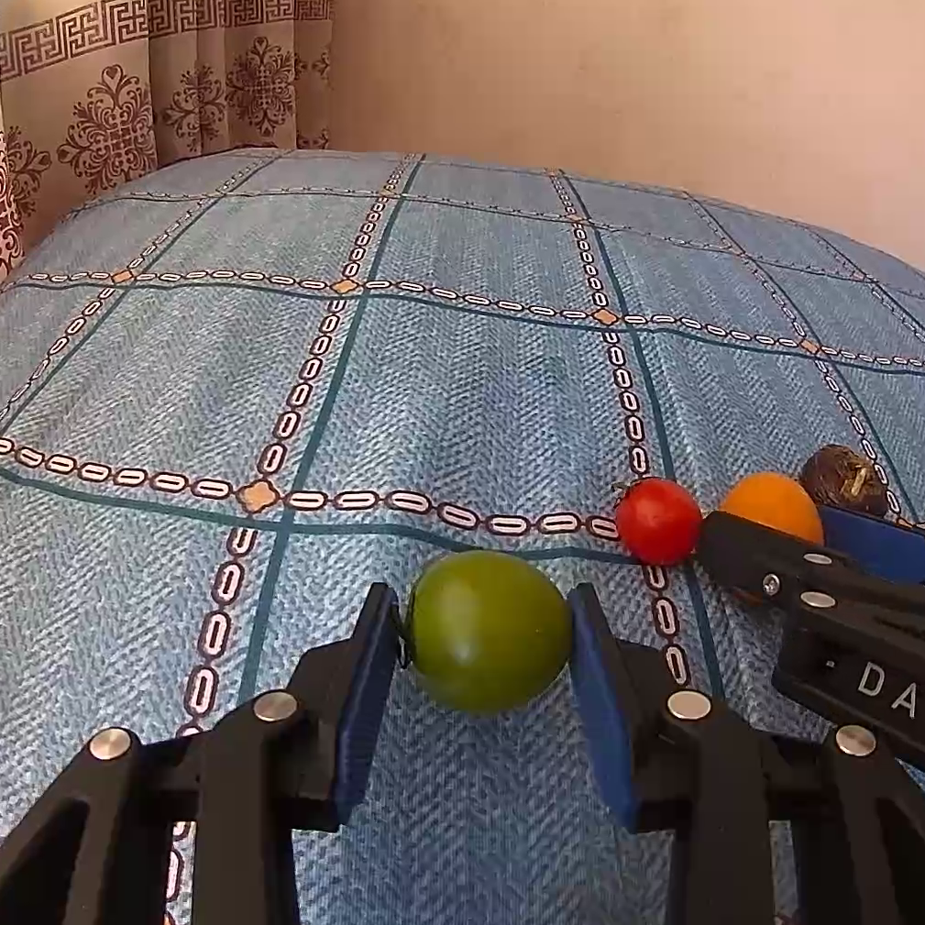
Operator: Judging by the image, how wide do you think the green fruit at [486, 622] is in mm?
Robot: 33 mm
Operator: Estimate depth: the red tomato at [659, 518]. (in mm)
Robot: 159 mm
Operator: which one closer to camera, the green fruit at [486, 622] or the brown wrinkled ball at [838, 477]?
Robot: the green fruit
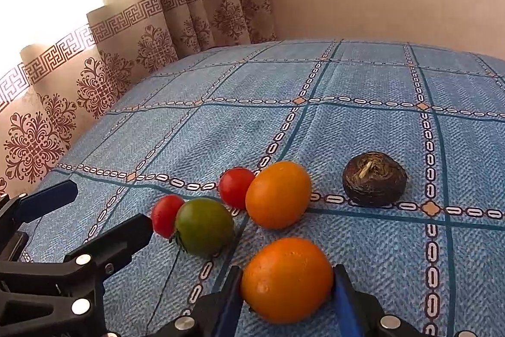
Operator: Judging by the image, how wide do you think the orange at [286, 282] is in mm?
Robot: 38 mm
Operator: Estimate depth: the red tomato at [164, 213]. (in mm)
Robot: 155 mm
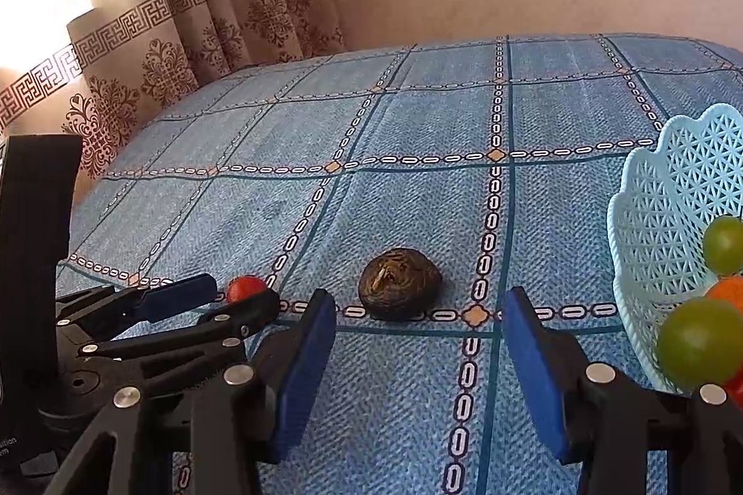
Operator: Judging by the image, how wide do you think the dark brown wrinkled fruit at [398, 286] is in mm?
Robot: 40 mm
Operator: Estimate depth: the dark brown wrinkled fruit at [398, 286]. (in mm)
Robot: 186 mm
